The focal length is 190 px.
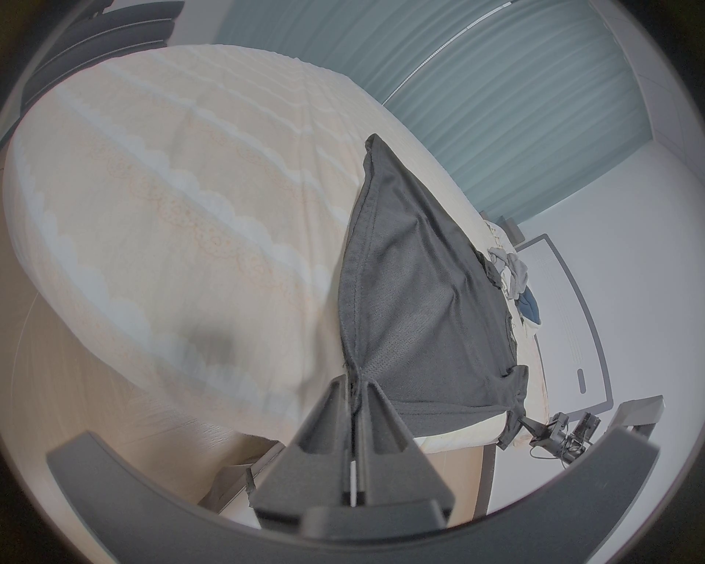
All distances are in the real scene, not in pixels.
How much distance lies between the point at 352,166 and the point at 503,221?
2149 millimetres

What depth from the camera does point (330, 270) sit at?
132mm

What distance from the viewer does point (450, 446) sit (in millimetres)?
157

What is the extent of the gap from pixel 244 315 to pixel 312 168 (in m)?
0.149

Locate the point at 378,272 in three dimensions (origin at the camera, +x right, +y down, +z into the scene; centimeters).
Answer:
(2.2, -0.8, 15.7)

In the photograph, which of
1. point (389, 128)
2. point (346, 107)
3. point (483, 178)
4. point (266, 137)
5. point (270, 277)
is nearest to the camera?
point (270, 277)

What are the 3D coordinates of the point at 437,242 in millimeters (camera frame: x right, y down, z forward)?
(134, -61, 279)

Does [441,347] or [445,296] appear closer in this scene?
[441,347]

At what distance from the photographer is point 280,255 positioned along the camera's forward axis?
0.369 feet

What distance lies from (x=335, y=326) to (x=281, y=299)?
3.7 centimetres

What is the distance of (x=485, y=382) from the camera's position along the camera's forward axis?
0.708ft

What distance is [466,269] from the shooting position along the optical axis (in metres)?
0.323

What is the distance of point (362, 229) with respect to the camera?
165 mm

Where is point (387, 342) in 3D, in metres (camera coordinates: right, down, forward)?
(0.027, 0.044, 0.135)

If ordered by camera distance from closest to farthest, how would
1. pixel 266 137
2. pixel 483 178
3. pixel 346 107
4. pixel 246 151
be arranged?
pixel 246 151, pixel 266 137, pixel 346 107, pixel 483 178

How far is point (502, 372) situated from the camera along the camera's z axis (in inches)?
11.43

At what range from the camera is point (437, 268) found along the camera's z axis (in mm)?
239

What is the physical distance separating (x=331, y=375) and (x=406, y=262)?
13.1cm

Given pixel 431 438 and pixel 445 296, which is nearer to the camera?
pixel 431 438

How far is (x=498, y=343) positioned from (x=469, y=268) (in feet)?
0.569

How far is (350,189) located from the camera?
0.638 feet

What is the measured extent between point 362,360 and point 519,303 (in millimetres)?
1070

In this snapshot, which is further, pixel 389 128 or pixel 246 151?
pixel 389 128
